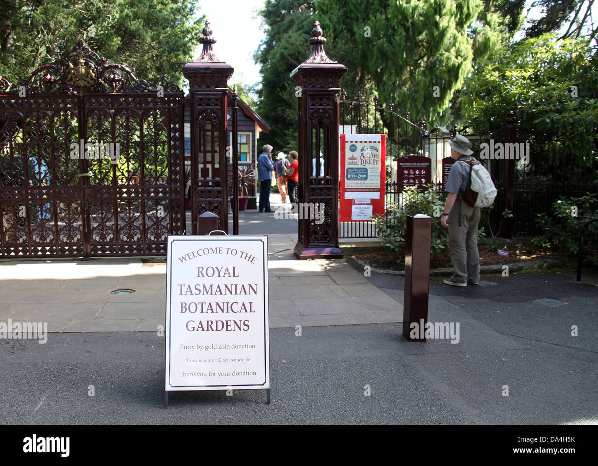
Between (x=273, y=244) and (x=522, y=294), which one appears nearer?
(x=522, y=294)

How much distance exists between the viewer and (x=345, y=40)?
27.9 m

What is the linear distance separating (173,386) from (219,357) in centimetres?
37

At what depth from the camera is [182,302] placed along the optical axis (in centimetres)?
399

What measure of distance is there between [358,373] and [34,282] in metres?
5.03

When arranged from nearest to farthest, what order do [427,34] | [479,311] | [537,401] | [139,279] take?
[537,401] → [479,311] → [139,279] → [427,34]

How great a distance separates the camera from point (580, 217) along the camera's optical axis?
8.66 metres

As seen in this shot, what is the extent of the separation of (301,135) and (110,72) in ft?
10.2

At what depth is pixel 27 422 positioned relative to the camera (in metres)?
3.65

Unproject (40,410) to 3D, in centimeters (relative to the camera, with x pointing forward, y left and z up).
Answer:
(382, 176, -121)

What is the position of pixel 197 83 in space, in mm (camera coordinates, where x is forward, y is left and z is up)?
(8625, 1562, 2302)

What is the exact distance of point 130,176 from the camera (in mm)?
8805

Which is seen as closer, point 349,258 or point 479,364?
point 479,364

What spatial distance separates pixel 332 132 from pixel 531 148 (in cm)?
377

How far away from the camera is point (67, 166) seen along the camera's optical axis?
28.7ft

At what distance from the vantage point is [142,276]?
7941mm

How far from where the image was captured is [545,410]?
155 inches

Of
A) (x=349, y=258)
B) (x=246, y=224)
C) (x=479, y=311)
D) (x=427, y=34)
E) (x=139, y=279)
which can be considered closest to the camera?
(x=479, y=311)

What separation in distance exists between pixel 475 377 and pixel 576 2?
1799cm

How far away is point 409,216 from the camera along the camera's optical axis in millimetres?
5328

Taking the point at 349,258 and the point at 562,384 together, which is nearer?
the point at 562,384

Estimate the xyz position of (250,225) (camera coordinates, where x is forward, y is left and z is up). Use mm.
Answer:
(13523, 1161, 189)

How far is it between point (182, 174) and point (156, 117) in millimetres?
974
